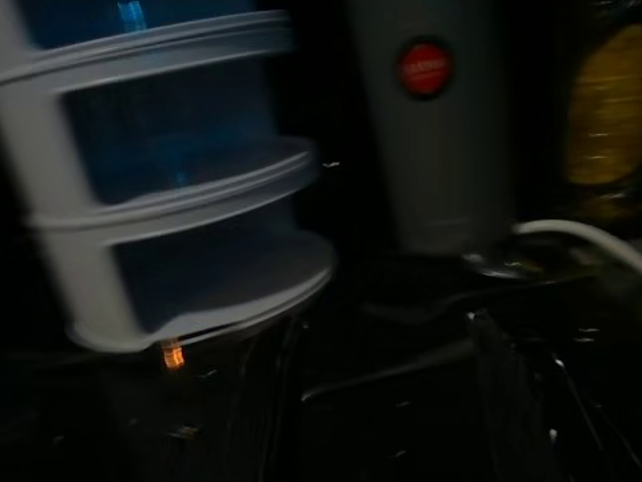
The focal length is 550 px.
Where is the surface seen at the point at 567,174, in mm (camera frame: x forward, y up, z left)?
(495, 61, -226)

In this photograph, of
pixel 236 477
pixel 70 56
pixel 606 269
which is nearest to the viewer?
pixel 236 477

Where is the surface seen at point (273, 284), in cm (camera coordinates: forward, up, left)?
(43.5, -3.5, 3.8)

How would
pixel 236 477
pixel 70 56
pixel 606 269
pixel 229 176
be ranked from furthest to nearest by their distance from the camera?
pixel 606 269
pixel 229 176
pixel 70 56
pixel 236 477

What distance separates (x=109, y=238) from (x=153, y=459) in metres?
0.144

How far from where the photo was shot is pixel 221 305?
41.4 cm

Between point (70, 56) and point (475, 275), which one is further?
point (475, 275)

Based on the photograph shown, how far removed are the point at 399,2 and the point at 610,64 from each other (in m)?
0.198

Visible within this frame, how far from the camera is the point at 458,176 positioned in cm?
43.6

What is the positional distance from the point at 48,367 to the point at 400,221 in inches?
12.00

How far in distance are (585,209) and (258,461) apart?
496 millimetres

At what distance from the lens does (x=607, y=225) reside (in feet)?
1.571

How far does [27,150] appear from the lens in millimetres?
354

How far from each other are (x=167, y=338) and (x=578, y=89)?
0.395 metres

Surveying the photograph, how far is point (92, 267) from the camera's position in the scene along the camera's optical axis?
37.0cm

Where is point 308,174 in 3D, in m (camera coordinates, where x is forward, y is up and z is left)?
(0.413, 0.050, 0.009)

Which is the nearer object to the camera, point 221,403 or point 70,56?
point 221,403

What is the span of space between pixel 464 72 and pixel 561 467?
37.9cm

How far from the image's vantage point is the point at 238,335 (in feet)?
1.279

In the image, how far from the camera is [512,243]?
0.468m

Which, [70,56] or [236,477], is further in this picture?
[70,56]

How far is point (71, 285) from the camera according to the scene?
390 mm

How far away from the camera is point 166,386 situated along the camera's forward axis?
0.357 metres
